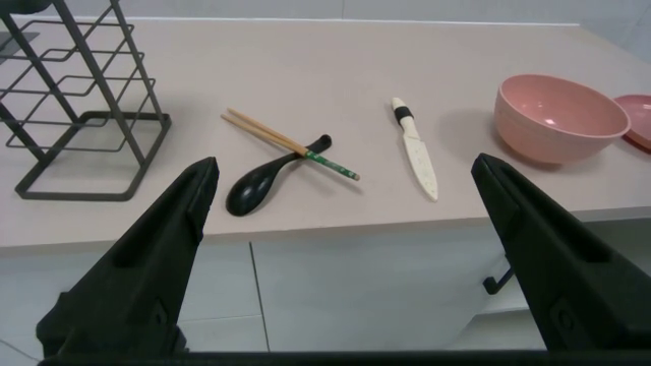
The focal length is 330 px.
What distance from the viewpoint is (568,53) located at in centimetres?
74.1

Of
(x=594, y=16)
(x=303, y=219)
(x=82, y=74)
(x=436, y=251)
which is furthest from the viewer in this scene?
(x=594, y=16)

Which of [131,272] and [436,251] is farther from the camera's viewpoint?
[436,251]

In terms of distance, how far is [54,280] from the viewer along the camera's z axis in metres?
0.372

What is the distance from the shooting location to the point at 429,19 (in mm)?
817

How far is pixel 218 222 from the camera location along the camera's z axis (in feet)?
1.113

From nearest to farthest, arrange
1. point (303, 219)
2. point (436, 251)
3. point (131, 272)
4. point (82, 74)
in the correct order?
point (131, 272) → point (303, 219) → point (436, 251) → point (82, 74)

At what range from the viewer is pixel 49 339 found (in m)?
0.062

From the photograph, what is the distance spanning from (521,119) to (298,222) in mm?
289

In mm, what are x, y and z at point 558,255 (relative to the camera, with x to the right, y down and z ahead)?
(58, 17, 81)

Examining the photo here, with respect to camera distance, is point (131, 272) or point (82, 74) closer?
point (131, 272)

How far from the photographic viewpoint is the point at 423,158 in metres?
0.421

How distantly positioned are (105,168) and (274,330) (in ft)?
1.181

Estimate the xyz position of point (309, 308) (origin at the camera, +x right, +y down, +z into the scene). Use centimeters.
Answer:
(-2.0, 18.6, 51.2)

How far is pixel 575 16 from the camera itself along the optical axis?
861mm

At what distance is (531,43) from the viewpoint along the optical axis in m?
0.772

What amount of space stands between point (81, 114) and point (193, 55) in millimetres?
233

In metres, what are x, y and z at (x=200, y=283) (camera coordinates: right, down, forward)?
(-0.153, 0.120, 0.418)

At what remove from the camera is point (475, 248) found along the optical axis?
433 millimetres

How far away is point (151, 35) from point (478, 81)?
64.5cm

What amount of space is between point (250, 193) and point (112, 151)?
0.190 metres

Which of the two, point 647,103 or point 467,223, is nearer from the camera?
point 467,223

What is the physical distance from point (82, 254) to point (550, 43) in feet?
3.253
